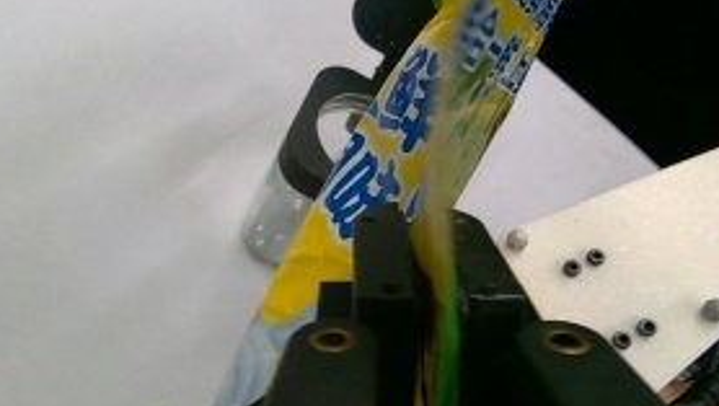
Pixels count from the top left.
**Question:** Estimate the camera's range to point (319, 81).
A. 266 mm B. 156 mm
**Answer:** A

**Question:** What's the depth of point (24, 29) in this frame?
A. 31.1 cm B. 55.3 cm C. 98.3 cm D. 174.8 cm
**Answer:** A

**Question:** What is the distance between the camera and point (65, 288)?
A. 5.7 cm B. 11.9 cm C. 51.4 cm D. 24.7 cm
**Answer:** D

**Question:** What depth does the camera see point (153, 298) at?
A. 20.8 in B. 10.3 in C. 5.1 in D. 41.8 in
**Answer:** B

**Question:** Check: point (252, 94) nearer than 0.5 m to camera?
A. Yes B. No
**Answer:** A

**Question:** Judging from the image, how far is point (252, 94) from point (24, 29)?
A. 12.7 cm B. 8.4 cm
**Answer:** A

